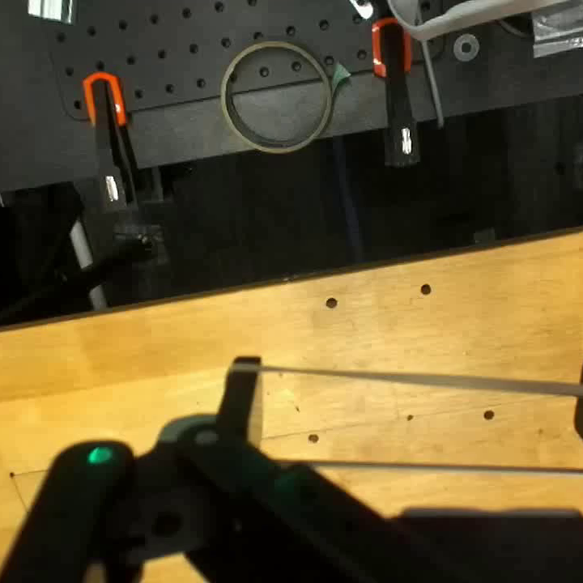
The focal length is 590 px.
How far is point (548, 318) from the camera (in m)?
0.543
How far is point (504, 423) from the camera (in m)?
0.583
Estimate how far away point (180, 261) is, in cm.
168.4
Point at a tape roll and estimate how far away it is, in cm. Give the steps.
Location: (276, 146)
Edge pixels: (235, 56), (316, 137)
Size in pixels = √((316 − 235)² + (137 − 56)²) = 115 px
True size ≈ 9.7 cm
Depth = focal length × true size ÷ size in pixels = 590 × 9.7 ÷ 115 = 49.8 cm
